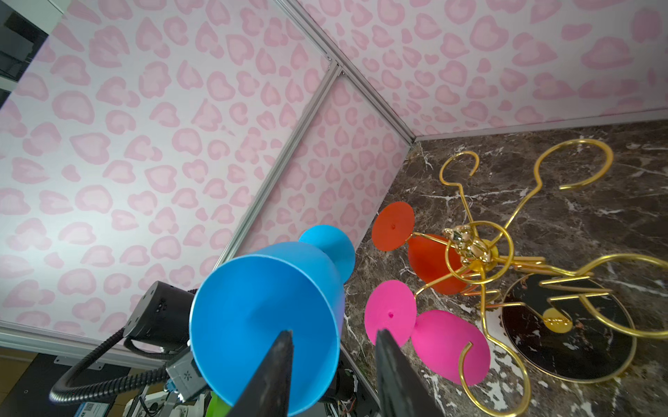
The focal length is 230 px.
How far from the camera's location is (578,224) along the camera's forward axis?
16.57 inches

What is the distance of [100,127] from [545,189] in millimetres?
1023

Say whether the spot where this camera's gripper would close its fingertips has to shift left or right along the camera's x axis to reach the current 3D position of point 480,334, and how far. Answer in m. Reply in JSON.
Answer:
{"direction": "right", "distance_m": 0.212}

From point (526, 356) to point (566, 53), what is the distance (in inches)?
20.07

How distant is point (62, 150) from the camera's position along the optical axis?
54.7cm

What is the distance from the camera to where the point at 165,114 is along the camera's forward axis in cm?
61.8

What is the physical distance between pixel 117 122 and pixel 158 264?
364 millimetres

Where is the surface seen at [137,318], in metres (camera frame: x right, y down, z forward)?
(-0.199, 0.104, 0.239)

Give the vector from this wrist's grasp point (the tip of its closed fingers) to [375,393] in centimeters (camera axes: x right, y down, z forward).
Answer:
(10.8, 36.8, 47.4)

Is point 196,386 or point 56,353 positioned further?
point 56,353

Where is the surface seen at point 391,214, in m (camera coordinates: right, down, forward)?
(0.091, 0.007, 0.355)

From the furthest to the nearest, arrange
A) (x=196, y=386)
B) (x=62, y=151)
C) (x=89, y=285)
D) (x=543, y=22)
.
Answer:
(x=89, y=285) → (x=62, y=151) → (x=543, y=22) → (x=196, y=386)

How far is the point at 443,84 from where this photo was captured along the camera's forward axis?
64.7cm

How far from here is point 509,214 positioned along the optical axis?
0.519m

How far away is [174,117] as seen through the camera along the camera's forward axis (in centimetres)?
62.7

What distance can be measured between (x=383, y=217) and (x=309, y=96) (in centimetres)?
55.5

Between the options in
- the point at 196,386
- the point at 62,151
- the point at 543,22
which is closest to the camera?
the point at 196,386

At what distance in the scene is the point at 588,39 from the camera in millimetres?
398

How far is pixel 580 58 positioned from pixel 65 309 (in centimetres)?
125.4

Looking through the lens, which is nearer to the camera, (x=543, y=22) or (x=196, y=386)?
(x=196, y=386)

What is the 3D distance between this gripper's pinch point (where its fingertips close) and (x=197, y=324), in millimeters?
94

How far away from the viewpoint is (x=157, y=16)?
0.574 metres

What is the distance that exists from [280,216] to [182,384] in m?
0.641

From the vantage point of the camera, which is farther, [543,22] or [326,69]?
[326,69]

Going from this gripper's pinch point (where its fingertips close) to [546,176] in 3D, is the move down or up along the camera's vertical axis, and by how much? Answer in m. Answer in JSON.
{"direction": "up", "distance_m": 0.117}

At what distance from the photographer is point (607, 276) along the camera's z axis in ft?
1.205

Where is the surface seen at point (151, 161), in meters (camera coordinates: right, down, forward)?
(-0.481, -0.120, 0.622)
